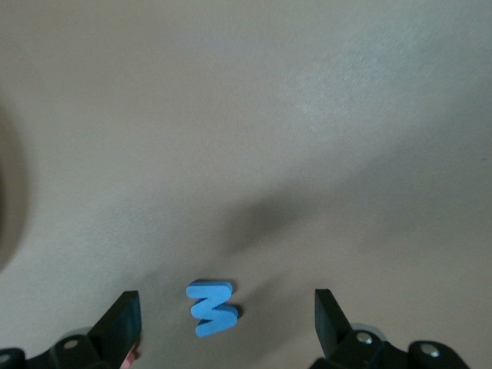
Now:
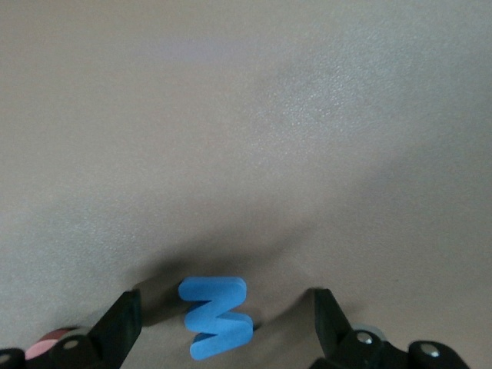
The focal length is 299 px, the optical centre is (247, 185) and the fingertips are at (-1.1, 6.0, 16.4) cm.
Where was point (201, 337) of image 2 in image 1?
[203, 322]
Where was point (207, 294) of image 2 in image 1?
[205, 293]
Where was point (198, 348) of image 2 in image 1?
[201, 329]
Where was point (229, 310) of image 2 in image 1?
[220, 304]
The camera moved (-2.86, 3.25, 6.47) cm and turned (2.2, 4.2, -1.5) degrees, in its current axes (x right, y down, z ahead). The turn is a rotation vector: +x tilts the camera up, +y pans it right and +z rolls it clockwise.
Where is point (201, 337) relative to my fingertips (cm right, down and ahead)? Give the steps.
In image 1: (203, 322)
Lens distortion: small
Corrected for the turn = (203, 322) rotated by (-2.2, -4.2, 1.5) degrees = (175, 337)
Disparity in x = 175 - 201 = -26 px
Pixels from centre = 175 - 247 = -72 px
Depth = (focal length × move right - pixels from centre × move ahead) / disparity = (299 × (-2.86) - (-72) × 6.47) / (-26) = (-855.14 - (-465.84)) / (-26) = -389.3 / (-26) = 15.0 cm
Right of the camera = (x - centre x) × depth / focal length = (201 - 247) × 15.0 / 299 = -2.3 cm
Down from the camera = (y - centre y) × depth / focal length = (337 - 185) × 15.0 / 299 = 7.6 cm
From the fingertips = (right, down, depth) - fingertips = (-2.3, 7.6, 15.0) - (-1.1, 6.0, 16.4) = (-1.2, 1.6, -1.4) cm
Would the fingertips close on that exact spot? maybe
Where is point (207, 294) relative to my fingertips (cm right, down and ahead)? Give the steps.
In image 1: (205, 293)
Lens distortion: small
Corrected for the turn = (205, 293) rotated by (-2.2, -4.2, 1.5) degrees = (179, 306)
Disparity in x = 179 - 207 = -28 px
Pixels from centre = 179 - 247 = -68 px
Depth = (focal length × move right - pixels from centre × move ahead) / disparity = (299 × (-2.86) - (-68) × 6.47) / (-28) = (-855.14 - (-439.96)) / (-28) = -415.18 / (-28) = 14.8 cm
Right of the camera = (x - centre x) × depth / focal length = (207 - 247) × 14.8 / 299 = -2.0 cm
Down from the camera = (y - centre y) × depth / focal length = (294 - 185) × 14.8 / 299 = 5.4 cm
From the fingertips = (right, down, depth) - fingertips = (-2.0, 5.4, 14.8) - (-1.1, 6.0, 16.4) = (-0.9, -0.6, -1.6) cm
Would the fingertips close on that exact spot? yes
